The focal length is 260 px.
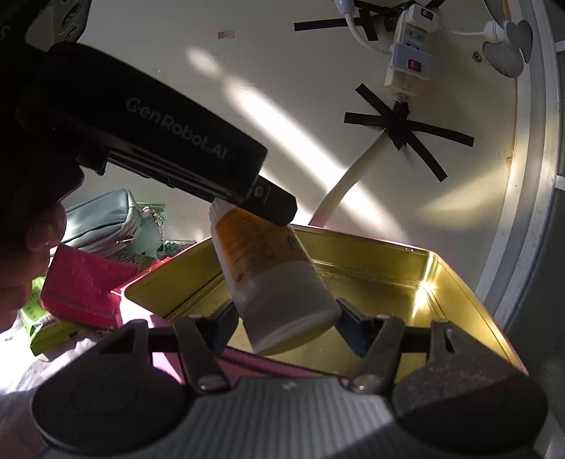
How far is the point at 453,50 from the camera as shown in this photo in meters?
0.29

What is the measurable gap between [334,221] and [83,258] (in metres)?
0.37

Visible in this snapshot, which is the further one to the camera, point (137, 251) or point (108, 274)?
point (137, 251)

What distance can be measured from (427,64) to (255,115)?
28.1cm

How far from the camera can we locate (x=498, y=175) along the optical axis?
35.6cm

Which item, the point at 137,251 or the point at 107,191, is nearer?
the point at 137,251

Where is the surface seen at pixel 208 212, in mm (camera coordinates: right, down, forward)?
(-147, -55, 460)

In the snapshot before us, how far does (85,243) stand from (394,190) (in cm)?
45.0

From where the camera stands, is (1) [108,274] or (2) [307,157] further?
(2) [307,157]

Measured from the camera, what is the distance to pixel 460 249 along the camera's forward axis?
1.367ft

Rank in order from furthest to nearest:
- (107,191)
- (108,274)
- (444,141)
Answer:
(107,191), (444,141), (108,274)

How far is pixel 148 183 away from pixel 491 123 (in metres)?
0.66

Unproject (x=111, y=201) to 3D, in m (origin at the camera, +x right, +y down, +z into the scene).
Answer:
(-0.229, -0.054, 0.278)

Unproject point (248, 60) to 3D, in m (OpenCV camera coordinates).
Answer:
(-0.067, -0.302, 0.355)

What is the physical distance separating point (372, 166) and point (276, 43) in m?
0.26

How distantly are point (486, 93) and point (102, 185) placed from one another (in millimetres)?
796

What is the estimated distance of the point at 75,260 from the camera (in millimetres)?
194

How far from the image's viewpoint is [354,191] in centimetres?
41.2

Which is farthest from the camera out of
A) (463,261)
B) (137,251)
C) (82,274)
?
(463,261)

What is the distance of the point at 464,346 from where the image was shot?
0.07 meters

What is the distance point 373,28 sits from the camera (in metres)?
0.31

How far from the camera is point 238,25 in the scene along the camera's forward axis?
1.086 ft

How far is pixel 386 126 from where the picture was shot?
1.189 feet
